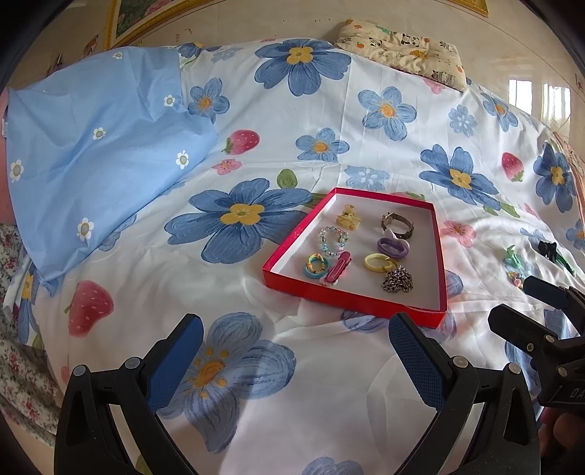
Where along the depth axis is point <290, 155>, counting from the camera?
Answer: 59.6 cm
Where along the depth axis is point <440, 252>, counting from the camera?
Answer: 26.8 cm
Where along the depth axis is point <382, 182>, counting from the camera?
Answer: 51.4 cm
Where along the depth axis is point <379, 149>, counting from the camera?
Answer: 57.6 cm
